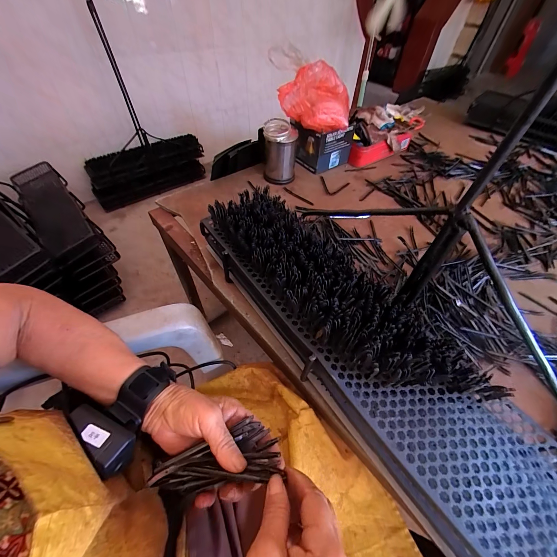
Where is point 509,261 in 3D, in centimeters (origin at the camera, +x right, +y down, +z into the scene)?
(46.7, -3.4, 52.3)

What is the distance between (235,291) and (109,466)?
28.0cm

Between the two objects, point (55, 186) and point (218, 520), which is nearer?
point (218, 520)

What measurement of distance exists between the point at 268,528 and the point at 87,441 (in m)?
0.168

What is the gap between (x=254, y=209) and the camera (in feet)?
1.367

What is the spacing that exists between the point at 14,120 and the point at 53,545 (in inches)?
60.66

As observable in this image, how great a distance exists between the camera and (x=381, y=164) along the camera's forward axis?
76.9cm

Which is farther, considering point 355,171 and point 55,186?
point 55,186

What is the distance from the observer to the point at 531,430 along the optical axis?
269 mm

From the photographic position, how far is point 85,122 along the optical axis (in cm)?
114.6

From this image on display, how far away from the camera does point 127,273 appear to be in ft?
3.655

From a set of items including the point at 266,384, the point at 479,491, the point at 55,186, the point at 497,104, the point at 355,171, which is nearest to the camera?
the point at 479,491

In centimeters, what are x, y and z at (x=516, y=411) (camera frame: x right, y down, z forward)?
(25.6, 14.3, 27.8)

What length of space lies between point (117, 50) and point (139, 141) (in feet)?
1.152

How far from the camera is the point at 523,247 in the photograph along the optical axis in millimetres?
549

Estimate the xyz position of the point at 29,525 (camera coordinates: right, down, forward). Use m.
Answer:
(-0.159, 0.158, 0.166)

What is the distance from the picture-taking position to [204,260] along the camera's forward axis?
0.508 metres

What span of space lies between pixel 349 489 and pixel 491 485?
17.5cm

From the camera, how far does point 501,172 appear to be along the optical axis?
706mm

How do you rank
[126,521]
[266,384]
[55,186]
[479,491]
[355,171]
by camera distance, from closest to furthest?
[126,521]
[479,491]
[266,384]
[355,171]
[55,186]

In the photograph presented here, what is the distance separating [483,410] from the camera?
279 mm

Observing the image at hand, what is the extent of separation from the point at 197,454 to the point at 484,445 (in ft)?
0.932

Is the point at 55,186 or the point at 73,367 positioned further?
the point at 55,186
